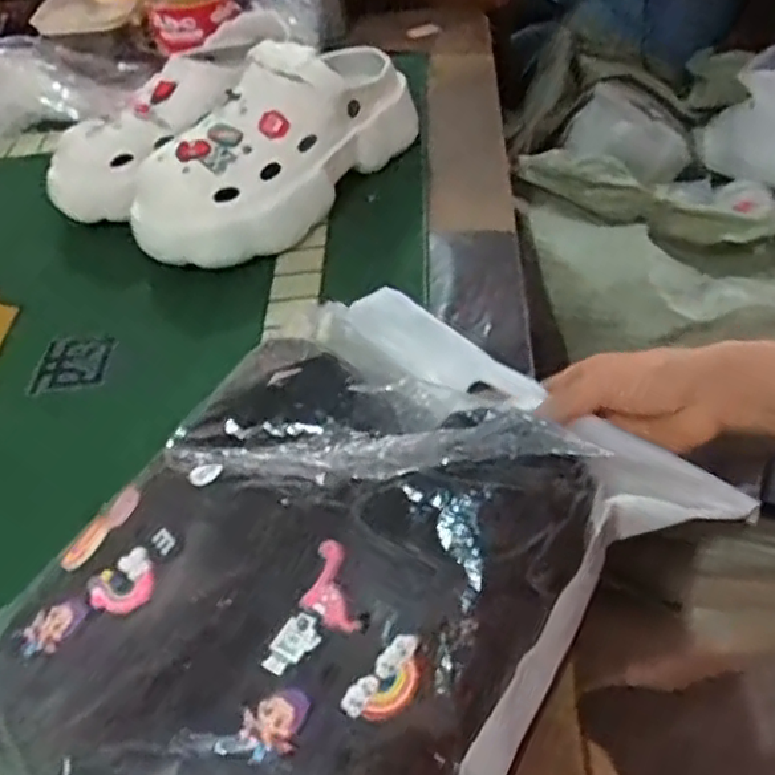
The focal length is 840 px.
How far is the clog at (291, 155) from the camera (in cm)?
71.2
